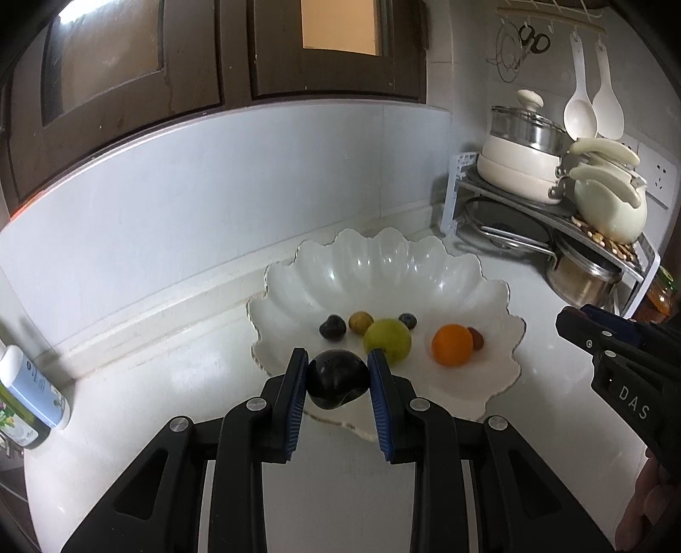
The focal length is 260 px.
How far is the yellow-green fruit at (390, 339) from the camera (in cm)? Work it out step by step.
True size ≈ 4.7 cm
Edges: (367, 328), (410, 350)
Apparent size = √((410 - 367)² + (350 - 328)²) = 48 px
Distance = focal length × true size / apparent size = 260 × 4.7 / 48 = 25.5 cm
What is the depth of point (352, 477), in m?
0.18
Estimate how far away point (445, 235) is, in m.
0.49
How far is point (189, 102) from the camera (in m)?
0.23
